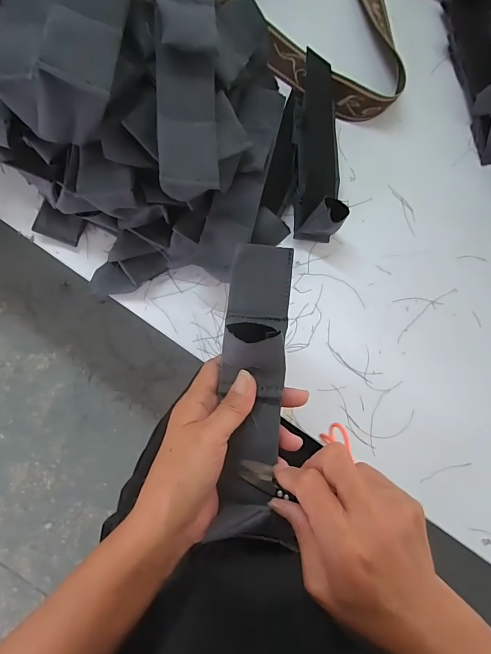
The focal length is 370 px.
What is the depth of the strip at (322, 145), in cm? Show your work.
Edge pixels: (322, 57), (320, 242)
True size ≈ 19.2 cm
Apparent size = √((322 - 320)² + (242 - 57)²) = 185 px
Depth = focal length × true size / apparent size = 370 × 19.2 / 185 = 38.4 cm
